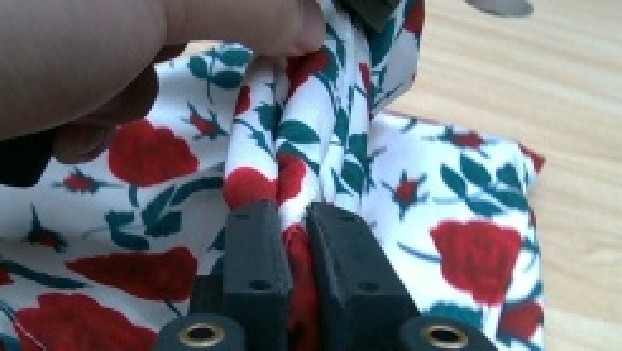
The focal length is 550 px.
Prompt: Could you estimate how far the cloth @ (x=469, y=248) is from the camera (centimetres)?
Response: It's about 19.9 centimetres away.

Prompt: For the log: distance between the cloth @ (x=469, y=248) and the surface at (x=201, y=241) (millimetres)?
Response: Somewhere around 93 millimetres.

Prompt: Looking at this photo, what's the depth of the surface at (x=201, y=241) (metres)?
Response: It's about 0.182 metres away.

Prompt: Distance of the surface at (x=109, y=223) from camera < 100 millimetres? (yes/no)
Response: No.

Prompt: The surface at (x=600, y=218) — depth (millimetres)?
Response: I'd say 251 millimetres.

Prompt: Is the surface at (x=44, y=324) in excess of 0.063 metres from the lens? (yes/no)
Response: Yes.

